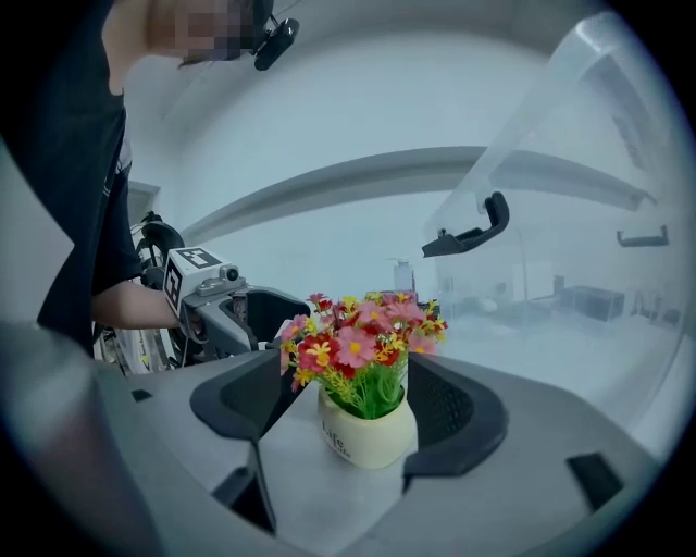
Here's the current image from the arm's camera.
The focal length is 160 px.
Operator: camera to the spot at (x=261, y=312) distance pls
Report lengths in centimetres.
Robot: 20.8 centimetres
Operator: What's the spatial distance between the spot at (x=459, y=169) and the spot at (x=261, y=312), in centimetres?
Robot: 107.7 centimetres
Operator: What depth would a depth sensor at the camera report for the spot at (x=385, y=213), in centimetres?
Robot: 84.5 centimetres
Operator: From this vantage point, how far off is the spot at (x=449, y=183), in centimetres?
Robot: 72.0 centimetres
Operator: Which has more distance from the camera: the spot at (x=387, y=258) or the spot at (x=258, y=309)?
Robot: the spot at (x=387, y=258)
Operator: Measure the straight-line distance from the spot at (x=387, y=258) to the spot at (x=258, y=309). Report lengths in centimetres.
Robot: 75.2 centimetres
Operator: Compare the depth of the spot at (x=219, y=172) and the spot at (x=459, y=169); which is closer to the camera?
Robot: the spot at (x=459, y=169)
